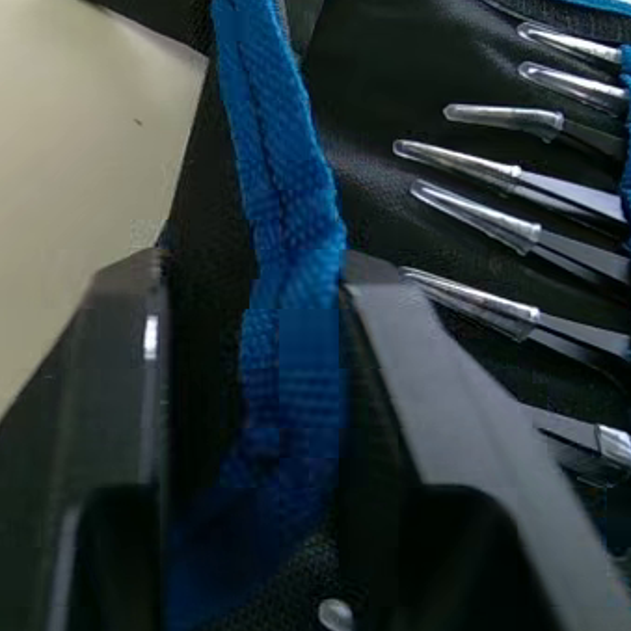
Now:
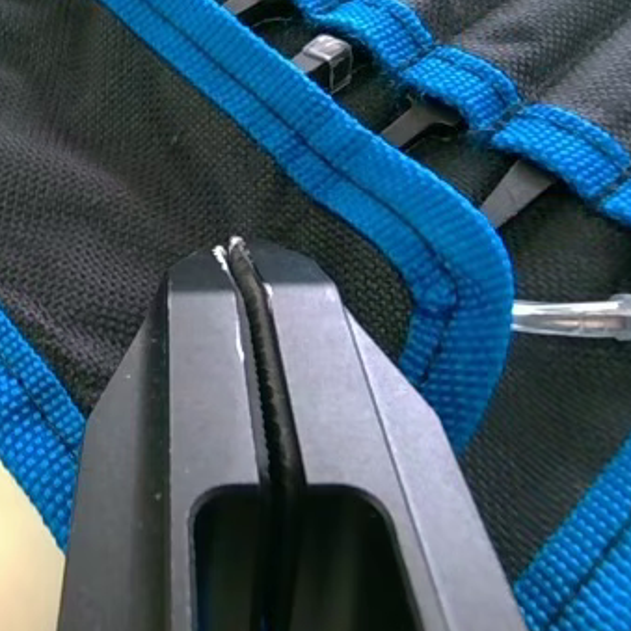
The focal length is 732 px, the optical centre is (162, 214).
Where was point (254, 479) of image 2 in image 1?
moved
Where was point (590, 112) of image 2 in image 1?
out of view
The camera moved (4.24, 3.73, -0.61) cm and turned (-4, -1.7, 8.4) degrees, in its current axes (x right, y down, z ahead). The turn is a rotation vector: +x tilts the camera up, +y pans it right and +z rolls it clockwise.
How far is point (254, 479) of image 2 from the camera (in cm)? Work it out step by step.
In image 1: it moved, so can't triangulate
Depth ≈ 5.6 cm
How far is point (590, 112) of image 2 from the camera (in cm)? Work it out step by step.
In image 1: out of view, so can't triangulate
Depth ≈ 10.8 cm
